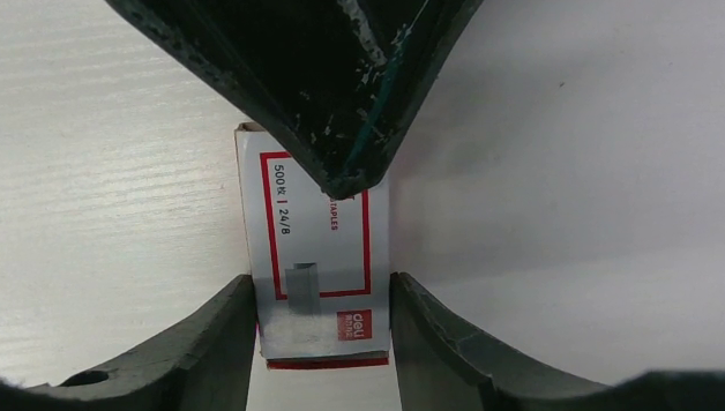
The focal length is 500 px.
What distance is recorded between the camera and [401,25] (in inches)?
3.16

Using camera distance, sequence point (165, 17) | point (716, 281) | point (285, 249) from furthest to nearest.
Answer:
1. point (716, 281)
2. point (285, 249)
3. point (165, 17)

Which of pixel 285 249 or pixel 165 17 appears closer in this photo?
pixel 165 17

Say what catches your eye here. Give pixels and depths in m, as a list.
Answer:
- red-and-white staple box (301, 236): 0.133 m

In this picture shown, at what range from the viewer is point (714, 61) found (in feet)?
0.449

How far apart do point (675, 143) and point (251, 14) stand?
125mm

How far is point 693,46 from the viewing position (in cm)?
13.5

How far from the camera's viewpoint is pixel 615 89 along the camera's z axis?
0.138 m

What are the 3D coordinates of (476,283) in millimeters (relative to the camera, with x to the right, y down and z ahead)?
(34, 24, 154)

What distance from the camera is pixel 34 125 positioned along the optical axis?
129 mm

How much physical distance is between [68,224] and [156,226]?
2.6 cm

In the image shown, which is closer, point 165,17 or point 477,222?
point 165,17

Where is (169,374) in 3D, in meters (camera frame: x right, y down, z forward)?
(-0.029, 0.025, 0.071)

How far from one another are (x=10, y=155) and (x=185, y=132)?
50mm

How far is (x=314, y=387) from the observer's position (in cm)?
16.4

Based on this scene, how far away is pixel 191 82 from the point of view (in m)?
0.129

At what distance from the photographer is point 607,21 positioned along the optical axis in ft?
0.432

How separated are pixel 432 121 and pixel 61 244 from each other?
11.3cm
